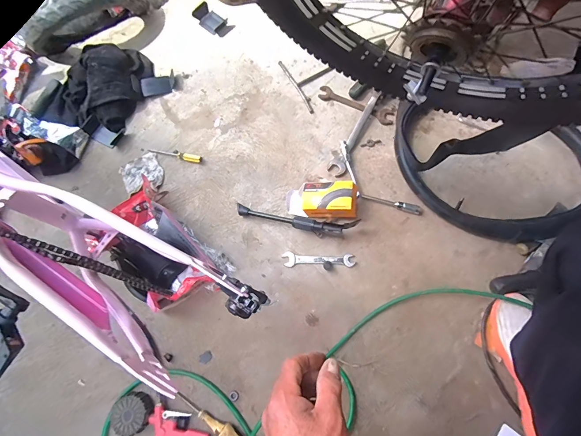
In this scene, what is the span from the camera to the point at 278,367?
2.110ft

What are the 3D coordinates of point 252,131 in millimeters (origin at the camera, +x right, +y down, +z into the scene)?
(-99, -224, 852)

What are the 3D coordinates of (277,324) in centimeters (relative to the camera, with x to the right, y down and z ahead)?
(-2.7, 21.8, 67.6)

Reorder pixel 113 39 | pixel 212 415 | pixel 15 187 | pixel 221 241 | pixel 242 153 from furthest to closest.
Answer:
pixel 113 39 > pixel 242 153 > pixel 221 241 > pixel 212 415 > pixel 15 187

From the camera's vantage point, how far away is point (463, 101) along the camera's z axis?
46.4 centimetres

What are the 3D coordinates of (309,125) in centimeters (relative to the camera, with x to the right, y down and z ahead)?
(4.8, -23.6, 84.1)

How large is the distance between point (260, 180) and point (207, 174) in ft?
0.445

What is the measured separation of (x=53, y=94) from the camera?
97.0 centimetres

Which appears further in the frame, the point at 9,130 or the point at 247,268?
the point at 9,130

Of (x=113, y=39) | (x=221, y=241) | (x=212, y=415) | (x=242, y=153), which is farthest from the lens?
(x=113, y=39)

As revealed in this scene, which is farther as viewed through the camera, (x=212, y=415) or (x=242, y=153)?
(x=242, y=153)

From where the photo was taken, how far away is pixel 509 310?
63.1cm

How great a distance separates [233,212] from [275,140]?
214 millimetres

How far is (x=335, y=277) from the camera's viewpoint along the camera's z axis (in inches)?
27.53

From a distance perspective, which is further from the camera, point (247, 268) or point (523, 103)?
point (247, 268)

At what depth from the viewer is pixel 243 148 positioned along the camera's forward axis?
0.839 m

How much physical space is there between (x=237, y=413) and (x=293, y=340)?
6.70 inches

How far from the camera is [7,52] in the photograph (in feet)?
3.547

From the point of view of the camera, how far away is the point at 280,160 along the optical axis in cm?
81.6

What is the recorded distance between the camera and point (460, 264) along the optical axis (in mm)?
701

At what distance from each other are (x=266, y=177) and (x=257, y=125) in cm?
15.2

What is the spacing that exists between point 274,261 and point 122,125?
1.928 ft

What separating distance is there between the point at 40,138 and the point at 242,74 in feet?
1.830
